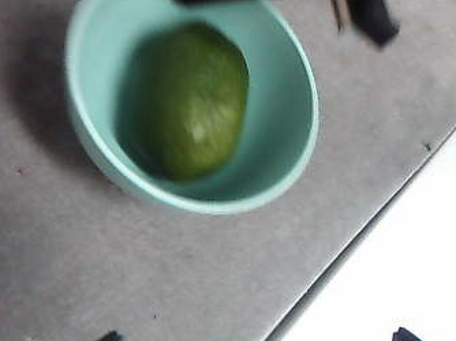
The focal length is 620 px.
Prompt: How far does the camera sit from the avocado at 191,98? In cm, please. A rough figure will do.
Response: It's roughly 30 cm from the lens.

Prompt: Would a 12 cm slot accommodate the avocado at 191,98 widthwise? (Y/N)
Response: Y

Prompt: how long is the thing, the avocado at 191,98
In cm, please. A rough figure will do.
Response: I'd put the avocado at 191,98 at 8 cm.

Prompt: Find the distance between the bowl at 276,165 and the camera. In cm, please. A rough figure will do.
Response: 32 cm from the camera.

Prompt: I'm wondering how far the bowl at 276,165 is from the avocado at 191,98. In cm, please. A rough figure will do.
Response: Close to 6 cm.

